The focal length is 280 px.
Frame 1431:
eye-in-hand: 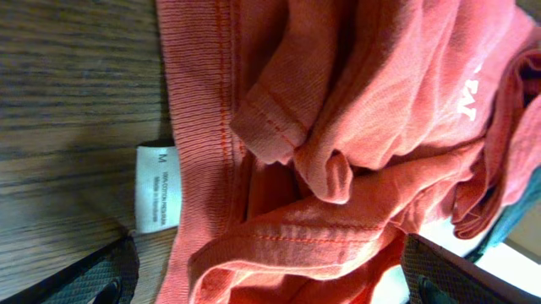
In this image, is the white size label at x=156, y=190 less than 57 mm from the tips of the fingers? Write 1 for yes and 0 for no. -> 1
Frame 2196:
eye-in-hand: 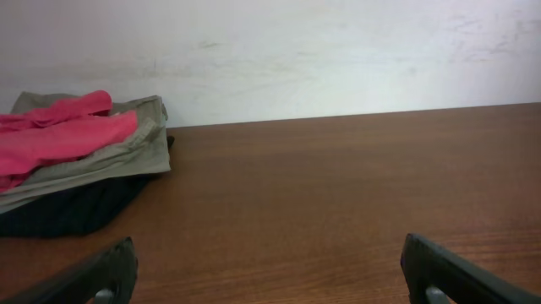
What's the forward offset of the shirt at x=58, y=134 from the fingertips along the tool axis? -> Approximately 289 mm.
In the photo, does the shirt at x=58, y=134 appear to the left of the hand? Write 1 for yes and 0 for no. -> 1
